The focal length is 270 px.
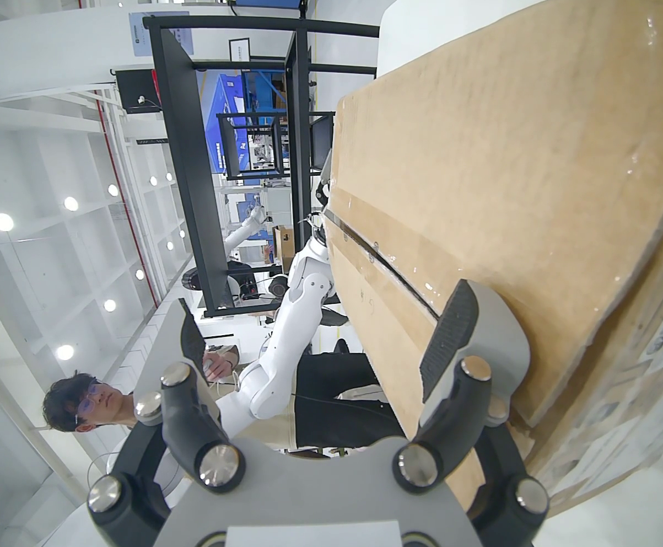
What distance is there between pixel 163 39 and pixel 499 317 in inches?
34.30

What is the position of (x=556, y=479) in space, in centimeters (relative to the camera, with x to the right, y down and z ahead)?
(8.6, 7.9, 9.4)

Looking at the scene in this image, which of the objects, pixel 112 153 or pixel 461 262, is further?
pixel 112 153

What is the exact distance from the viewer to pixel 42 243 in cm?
325.8

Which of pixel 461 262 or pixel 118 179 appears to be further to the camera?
pixel 118 179

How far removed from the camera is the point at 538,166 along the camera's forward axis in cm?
7.8

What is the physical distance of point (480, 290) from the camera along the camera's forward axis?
0.296ft

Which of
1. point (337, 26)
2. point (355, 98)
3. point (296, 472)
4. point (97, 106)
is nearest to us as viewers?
point (296, 472)

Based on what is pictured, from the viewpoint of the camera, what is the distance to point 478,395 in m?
0.07

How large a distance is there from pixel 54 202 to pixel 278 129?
3.92 metres

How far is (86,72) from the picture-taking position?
9.246 feet

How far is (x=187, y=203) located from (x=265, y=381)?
50.5 cm

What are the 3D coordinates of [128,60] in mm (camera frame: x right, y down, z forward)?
(-2402, -2492, 2885)

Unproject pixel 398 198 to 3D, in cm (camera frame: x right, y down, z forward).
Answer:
(4.1, -4.4, 16.4)

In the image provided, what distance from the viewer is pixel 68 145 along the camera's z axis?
3716 millimetres

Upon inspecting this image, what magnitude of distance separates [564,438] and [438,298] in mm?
68

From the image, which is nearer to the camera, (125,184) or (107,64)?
(107,64)

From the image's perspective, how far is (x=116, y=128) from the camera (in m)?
4.27

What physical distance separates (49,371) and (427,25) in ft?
16.27

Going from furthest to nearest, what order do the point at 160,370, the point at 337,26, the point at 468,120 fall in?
the point at 337,26 > the point at 468,120 > the point at 160,370

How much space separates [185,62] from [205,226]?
1.565 feet

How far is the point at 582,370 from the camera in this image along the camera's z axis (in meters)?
0.07

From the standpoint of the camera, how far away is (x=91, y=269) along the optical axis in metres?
4.05
